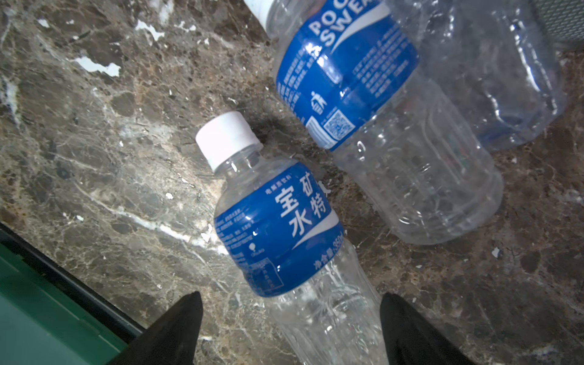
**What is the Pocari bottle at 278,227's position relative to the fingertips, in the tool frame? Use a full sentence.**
Along the gripper's own axes, the Pocari bottle at 278,227 is offset from the fingertips by 0.4 cm left, 3.1 cm up and 1.4 cm forward.

